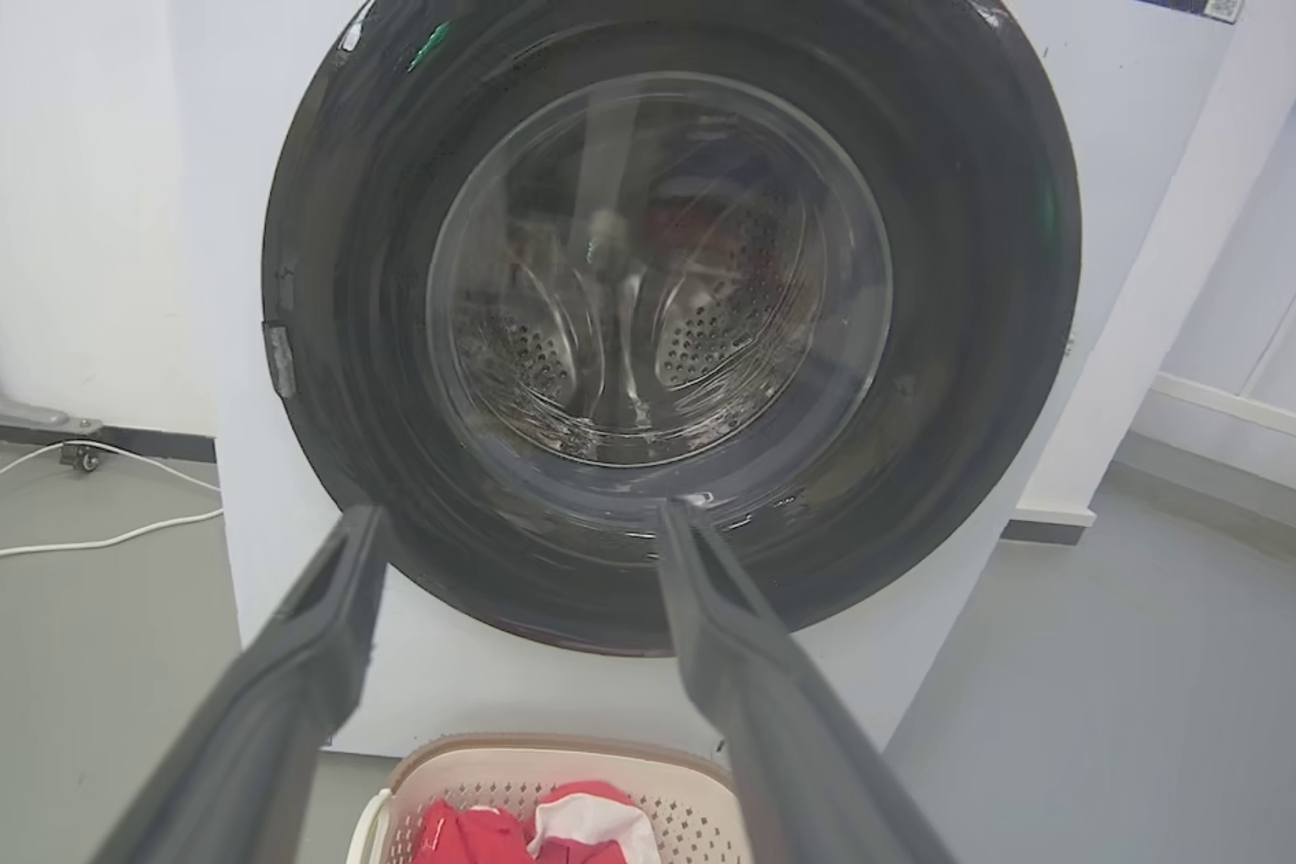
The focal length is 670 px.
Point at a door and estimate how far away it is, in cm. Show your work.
Position in the image: (338, 342)
Opposite edges: (262, 328), (1066, 328)
Apparent span = 1066 - 262 = 804 px
Physical span ≈ 48.8 cm
Depth = focal length * physical span / apparent span = 670 * 48.8 / 804 = 40.7 cm
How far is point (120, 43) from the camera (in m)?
0.856
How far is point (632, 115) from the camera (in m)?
0.398
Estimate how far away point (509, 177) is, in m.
0.420
